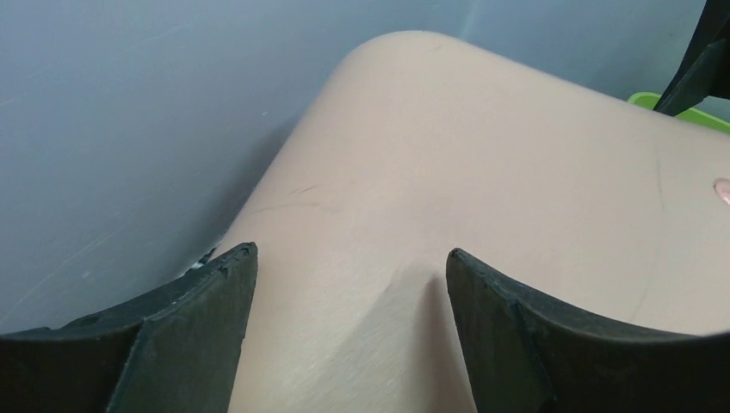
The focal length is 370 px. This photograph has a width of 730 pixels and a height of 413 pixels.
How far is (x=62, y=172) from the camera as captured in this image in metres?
0.211

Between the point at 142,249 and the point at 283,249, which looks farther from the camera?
the point at 142,249

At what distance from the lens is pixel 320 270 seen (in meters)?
0.150

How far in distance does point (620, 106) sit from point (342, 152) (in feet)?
0.653

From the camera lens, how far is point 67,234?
23.8cm

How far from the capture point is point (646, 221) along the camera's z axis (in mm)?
194

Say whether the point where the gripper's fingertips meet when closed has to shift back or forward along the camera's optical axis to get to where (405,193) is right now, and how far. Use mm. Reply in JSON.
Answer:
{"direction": "forward", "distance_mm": 30}

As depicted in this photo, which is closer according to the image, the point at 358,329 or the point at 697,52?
the point at 358,329

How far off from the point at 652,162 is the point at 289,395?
0.788 feet

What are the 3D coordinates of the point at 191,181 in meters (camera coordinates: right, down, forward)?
(-0.139, -0.024, 0.309)

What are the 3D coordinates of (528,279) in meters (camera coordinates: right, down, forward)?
(0.075, 0.030, 0.164)

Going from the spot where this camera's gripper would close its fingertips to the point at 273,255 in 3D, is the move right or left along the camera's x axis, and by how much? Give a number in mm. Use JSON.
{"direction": "left", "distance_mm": 32}

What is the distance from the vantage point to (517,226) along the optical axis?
0.586 ft

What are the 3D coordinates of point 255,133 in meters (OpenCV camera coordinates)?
(-0.096, -0.071, 0.346)

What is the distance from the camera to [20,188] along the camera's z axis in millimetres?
197

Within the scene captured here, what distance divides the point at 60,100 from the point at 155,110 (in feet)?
0.185

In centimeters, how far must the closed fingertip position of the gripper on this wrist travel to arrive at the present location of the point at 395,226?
2.9

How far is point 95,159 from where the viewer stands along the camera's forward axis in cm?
22.4

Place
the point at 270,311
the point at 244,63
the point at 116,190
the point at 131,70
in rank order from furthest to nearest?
1. the point at 244,63
2. the point at 116,190
3. the point at 131,70
4. the point at 270,311

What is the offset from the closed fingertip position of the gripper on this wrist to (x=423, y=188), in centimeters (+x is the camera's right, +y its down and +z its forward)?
(3.5, -2.8, 3.3)

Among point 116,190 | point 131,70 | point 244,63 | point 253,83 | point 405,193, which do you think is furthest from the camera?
point 253,83

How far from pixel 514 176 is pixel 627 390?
156 millimetres

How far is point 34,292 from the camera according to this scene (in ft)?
0.797

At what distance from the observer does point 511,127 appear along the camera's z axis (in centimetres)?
21.8

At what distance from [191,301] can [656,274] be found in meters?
0.202

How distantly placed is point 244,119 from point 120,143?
11.0cm

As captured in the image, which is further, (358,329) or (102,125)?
(102,125)
